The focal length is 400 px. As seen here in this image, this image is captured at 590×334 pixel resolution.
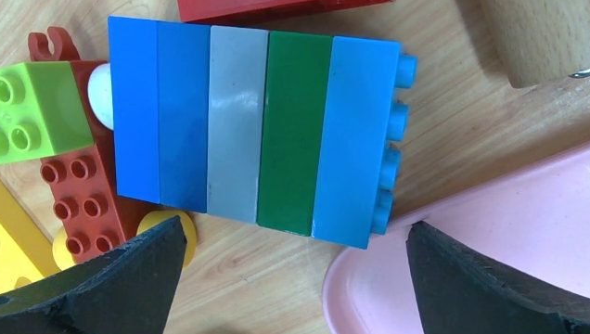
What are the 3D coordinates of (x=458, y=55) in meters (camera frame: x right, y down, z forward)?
(0.054, -0.037, 0.133)

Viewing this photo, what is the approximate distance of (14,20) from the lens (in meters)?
0.185

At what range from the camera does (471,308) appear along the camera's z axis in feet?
0.310

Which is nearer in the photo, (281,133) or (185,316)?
(281,133)

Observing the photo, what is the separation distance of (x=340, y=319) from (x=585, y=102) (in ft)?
0.391

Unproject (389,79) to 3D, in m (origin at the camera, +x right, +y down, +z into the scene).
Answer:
(0.026, -0.024, 0.112)

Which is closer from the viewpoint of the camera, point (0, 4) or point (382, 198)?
point (382, 198)

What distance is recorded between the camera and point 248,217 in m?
0.138

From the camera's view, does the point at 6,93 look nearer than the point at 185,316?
Yes

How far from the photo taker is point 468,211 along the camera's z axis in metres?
0.143

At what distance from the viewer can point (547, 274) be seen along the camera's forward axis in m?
0.141

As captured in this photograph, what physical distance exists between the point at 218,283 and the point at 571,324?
0.506 feet

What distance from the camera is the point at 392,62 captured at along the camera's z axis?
4.37 inches

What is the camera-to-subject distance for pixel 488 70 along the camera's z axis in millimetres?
131

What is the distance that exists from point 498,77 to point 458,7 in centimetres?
2.6

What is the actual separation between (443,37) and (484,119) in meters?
0.031

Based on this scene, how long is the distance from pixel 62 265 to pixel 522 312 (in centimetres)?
18.4

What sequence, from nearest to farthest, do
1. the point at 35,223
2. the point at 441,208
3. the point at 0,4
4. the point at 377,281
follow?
the point at 441,208
the point at 377,281
the point at 0,4
the point at 35,223

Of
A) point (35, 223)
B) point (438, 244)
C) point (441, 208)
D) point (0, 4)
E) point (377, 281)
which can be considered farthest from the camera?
point (35, 223)

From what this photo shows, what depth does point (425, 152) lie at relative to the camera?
0.145 metres

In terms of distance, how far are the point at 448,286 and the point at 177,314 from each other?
14.6cm

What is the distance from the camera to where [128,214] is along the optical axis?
16.6cm

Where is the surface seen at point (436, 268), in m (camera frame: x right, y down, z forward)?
(0.042, 0.030, 0.118)
